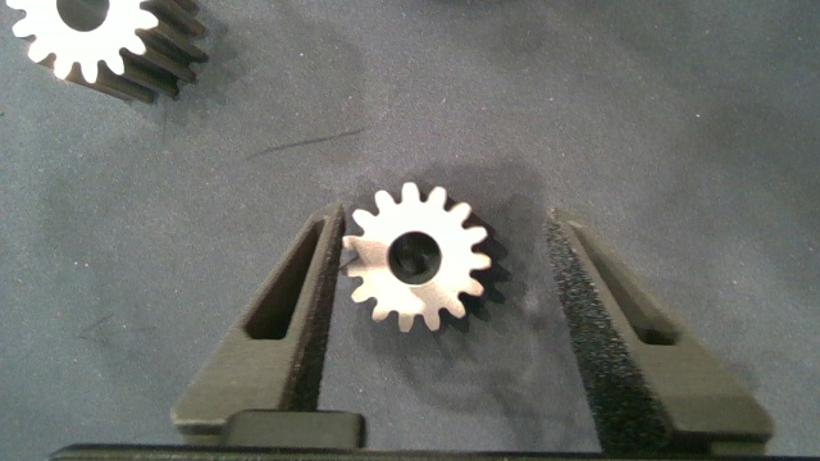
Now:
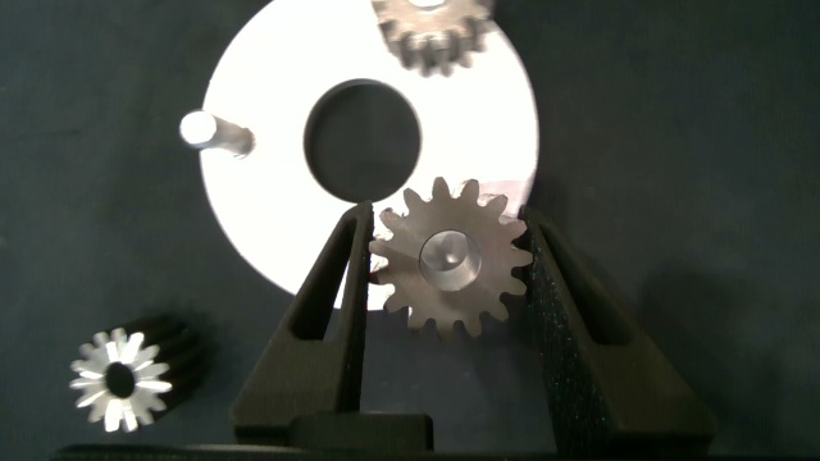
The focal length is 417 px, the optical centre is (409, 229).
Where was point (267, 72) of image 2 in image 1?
out of view
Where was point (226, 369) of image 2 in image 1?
[229, 63]
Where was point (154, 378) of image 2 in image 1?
[134, 6]
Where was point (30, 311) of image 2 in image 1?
out of view
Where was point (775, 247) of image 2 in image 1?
out of view
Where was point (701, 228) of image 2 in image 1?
out of view
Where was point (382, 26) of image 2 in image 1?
out of view
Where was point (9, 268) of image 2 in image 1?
out of view
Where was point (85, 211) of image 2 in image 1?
out of view
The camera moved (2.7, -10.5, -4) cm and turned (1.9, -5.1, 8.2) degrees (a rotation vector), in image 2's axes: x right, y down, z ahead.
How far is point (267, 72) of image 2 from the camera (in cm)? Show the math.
Match in image 1: out of view, so can't triangulate
Estimated depth ≈ 17.0 cm
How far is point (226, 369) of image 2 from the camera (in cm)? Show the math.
Match in image 1: (229, 63)
Lens distortion: small
With the camera's turn undone = (229, 63) rotated by (-1.9, 5.1, -8.2) degrees = (254, 108)
Parallax in y = 108 − 369 = -261 px
Pixels from centre = 108 − 229 = -121 px
Depth = (focal length × move down − pixels from centre × move ahead) ÷ parallax = (417 × (-10.5) − (-121) × (-4)) ÷ (-261) = (-4378.5 − 484) ÷ (-261) = -4862.5 ÷ (-261) = 18.6 cm
